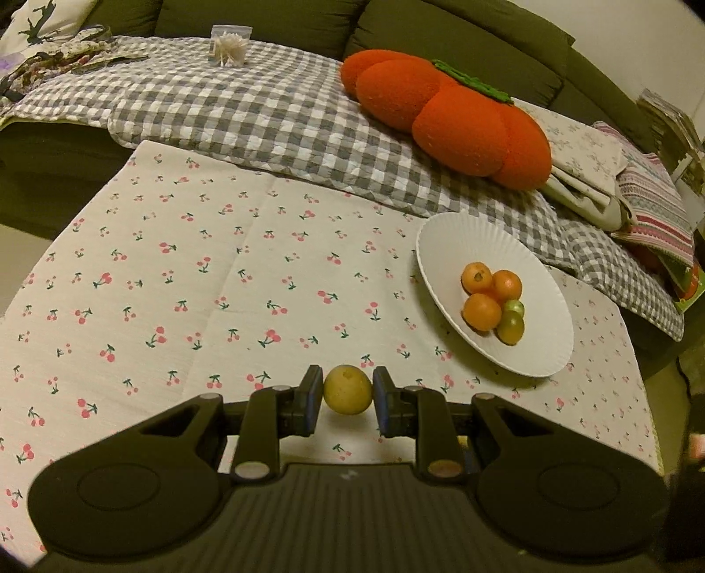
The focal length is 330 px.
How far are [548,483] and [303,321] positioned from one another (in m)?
0.232

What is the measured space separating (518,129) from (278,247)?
366 mm

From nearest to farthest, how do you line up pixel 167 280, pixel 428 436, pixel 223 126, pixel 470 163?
1. pixel 428 436
2. pixel 167 280
3. pixel 223 126
4. pixel 470 163

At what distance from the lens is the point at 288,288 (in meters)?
0.283

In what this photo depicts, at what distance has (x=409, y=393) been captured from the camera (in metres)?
0.111

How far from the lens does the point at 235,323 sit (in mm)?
245

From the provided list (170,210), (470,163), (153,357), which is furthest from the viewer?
(470,163)

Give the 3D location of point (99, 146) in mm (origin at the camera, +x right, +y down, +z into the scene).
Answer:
(-361, -217, 336)

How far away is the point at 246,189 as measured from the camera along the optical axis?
0.347m

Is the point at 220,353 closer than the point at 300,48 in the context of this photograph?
Yes

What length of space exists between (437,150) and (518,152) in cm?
12.2

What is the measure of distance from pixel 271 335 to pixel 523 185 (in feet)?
1.312

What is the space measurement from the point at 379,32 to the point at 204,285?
0.814 metres

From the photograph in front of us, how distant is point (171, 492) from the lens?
0.048 m

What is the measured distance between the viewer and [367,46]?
0.677 metres

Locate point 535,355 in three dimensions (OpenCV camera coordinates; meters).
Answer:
(0.191, 0.061, 0.294)

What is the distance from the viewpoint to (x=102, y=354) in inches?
7.47

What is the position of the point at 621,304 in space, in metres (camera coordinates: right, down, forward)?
(0.558, 0.017, 0.497)

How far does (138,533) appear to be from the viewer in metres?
0.036

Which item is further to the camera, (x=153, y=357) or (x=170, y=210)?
(x=170, y=210)

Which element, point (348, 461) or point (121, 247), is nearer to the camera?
point (348, 461)

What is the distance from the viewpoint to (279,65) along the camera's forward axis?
1.672 feet

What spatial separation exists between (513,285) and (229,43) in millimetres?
574
